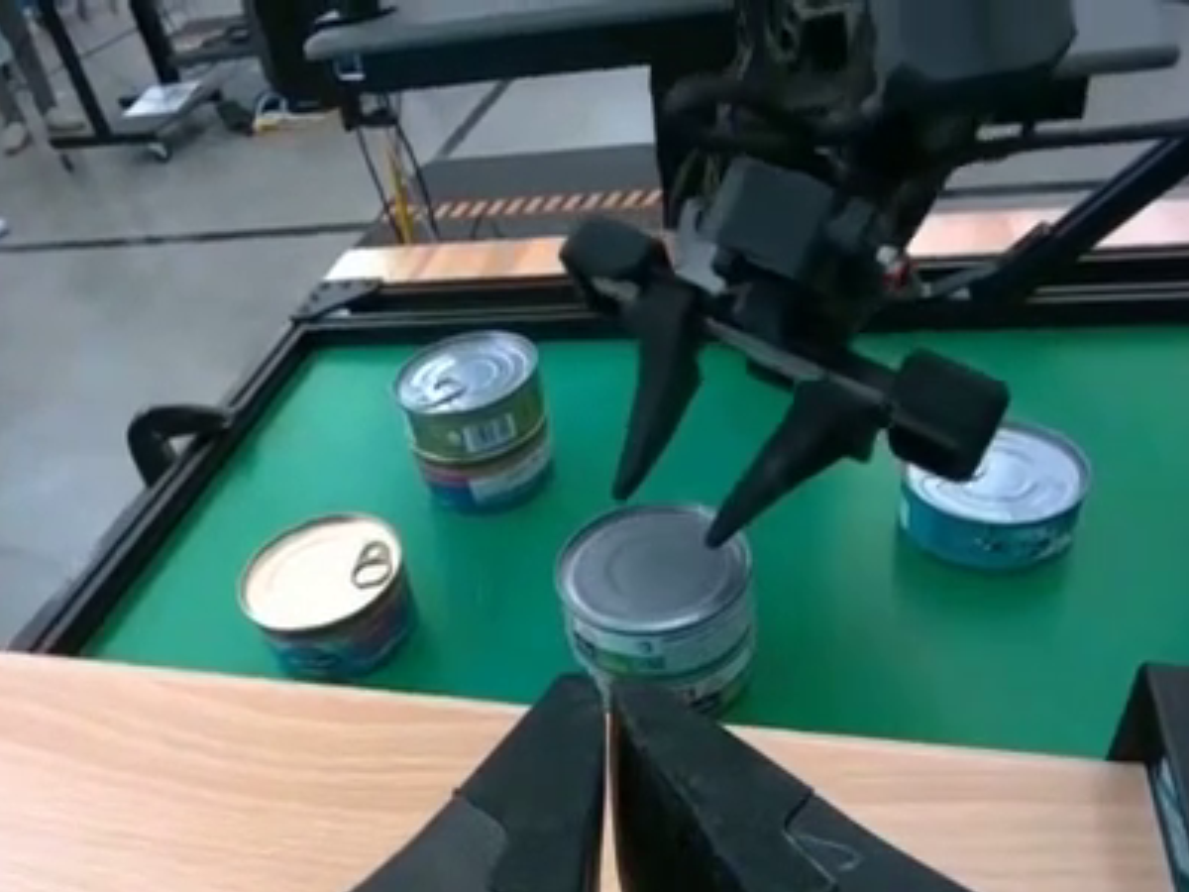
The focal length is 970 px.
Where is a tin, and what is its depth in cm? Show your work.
Pixel: (325, 599)
Opposite edges: (251, 619), (406, 580)
Apparent size = √((406 - 251)² + (619 - 580)²) = 160 px
Physical size ≈ 7.9 cm
Depth = focal length · physical size / apparent size = 970 · 7.9 / 160 = 47.9 cm
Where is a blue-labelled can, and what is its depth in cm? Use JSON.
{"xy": [994, 521], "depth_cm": 44.7}
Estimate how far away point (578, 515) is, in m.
0.552
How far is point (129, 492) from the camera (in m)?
2.244
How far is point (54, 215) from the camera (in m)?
3.853
